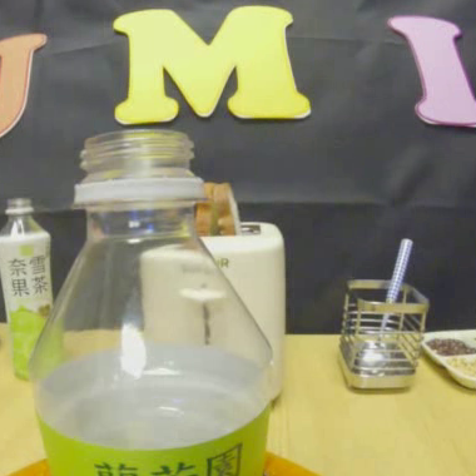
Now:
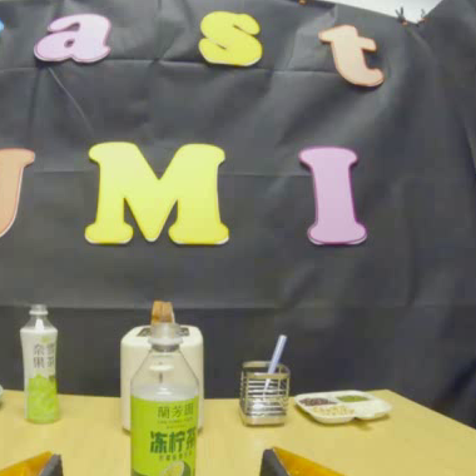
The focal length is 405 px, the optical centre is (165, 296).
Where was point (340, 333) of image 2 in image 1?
[466, 243]
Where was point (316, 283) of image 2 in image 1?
[432, 175]
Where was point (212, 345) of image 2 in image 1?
[294, 251]
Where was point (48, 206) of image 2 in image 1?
[66, 88]
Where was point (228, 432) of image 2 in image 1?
[321, 399]
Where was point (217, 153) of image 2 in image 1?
[281, 15]
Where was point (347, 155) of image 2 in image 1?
[448, 27]
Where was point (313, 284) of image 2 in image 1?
[429, 176]
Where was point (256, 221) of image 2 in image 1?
[344, 91]
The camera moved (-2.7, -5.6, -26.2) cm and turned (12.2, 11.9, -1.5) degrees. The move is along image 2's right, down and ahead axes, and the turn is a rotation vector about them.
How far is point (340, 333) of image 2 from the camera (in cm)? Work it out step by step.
Match in image 1: (466, 243)
Lens distortion: too large to triangulate
Depth ≈ 91.4 cm
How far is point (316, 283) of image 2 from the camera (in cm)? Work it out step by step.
Match in image 1: (432, 175)
Lens distortion: too large to triangulate
Depth ≈ 92.5 cm
